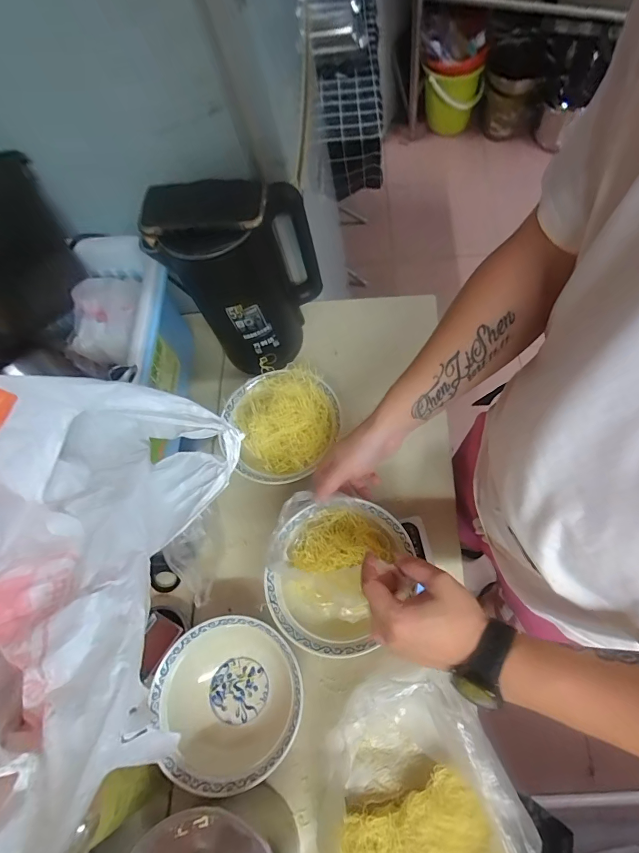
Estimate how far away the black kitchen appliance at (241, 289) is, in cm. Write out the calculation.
Edge pixels: (247, 179), (247, 375)
Real size ~ 31.5 cm
Apparent size = 375 - 179 = 196 px
Focal length ~ 390 px
Distance = focal length * real size / apparent size = 390 * 31.5 / 196 = 62.7 cm
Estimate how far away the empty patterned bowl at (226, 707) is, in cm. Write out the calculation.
Edge pixels: (225, 615), (225, 798)
Real size ~ 23.2 cm
Apparent size = 798 - 615 = 183 px
Distance = focal length * real size / apparent size = 390 * 23.2 / 183 = 49.4 cm
